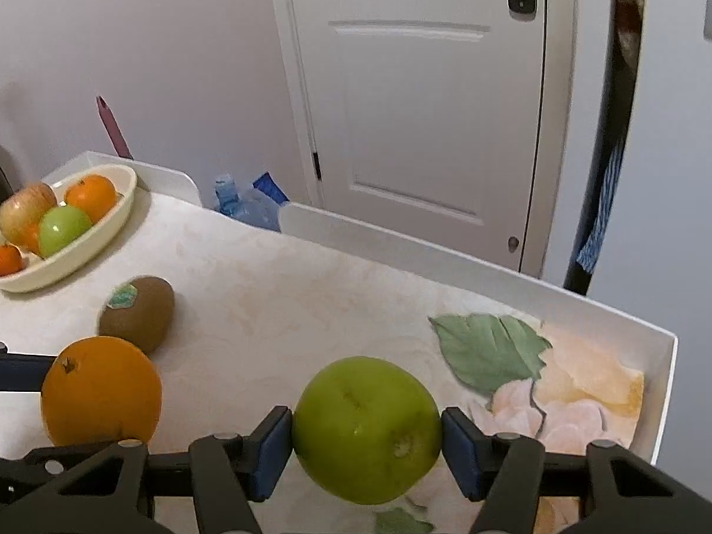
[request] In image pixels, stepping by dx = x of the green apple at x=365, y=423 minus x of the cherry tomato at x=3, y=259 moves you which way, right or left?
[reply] right
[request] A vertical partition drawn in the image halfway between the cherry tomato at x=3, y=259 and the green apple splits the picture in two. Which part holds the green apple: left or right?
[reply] right
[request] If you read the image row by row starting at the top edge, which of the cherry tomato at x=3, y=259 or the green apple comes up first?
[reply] the cherry tomato
